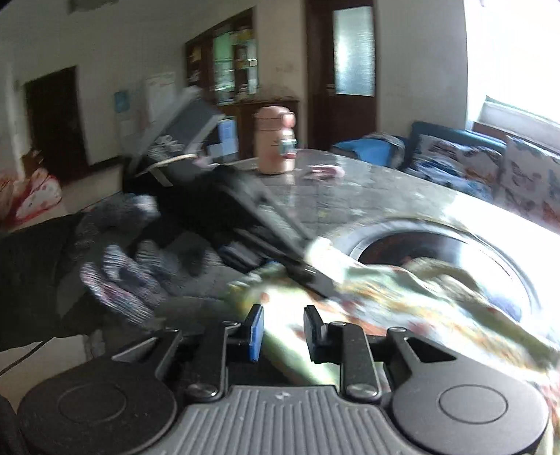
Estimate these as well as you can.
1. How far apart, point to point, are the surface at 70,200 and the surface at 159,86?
238.9 centimeters
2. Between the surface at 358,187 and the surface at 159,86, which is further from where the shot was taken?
The surface at 159,86
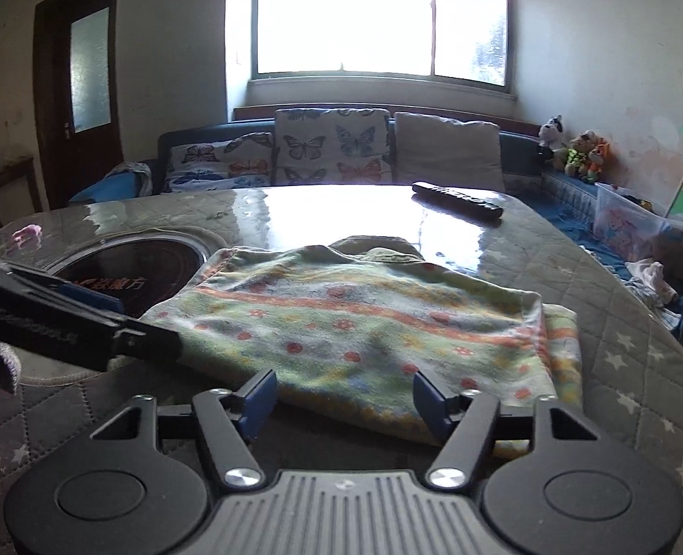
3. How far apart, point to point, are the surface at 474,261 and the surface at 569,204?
160.1 centimeters
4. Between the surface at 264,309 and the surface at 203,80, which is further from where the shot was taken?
The surface at 203,80
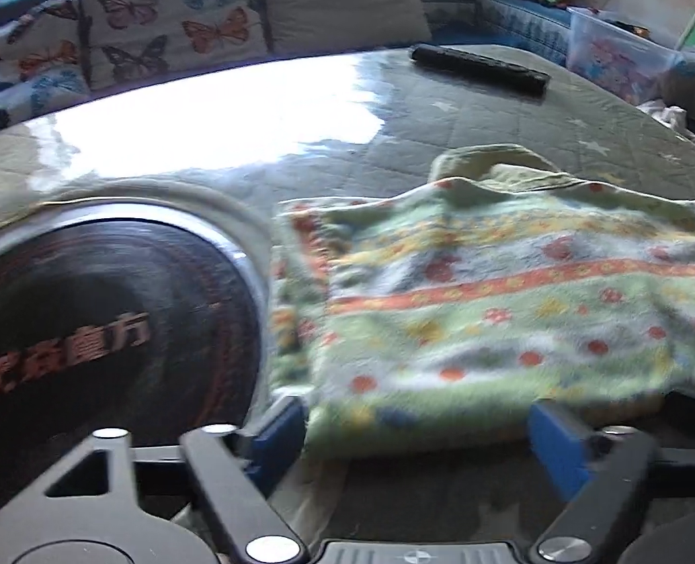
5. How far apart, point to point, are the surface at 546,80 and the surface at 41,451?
55.0 centimeters
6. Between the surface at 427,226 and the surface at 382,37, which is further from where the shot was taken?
The surface at 382,37
